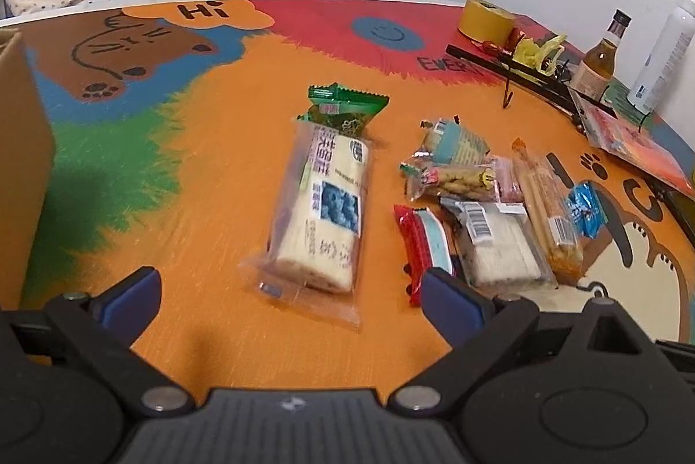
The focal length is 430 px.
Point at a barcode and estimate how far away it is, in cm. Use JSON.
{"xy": [477, 223], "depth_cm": 24.7}
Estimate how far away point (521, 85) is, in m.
0.48
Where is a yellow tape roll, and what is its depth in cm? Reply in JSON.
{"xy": [488, 18], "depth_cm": 53.8}
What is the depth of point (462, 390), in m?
0.06
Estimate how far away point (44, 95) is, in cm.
29.9
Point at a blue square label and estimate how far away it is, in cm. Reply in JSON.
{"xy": [323, 214], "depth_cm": 22.7}
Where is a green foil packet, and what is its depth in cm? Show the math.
Location: (343, 105)
Edge pixels: (309, 100), (373, 117)
Size in pixels = sqrt((373 - 309)^2 + (117 - 100)^2) = 66 px
True size: about 4.6 cm
Depth = focal length * true size / size in pixels = 430 * 4.6 / 66 = 30.0 cm
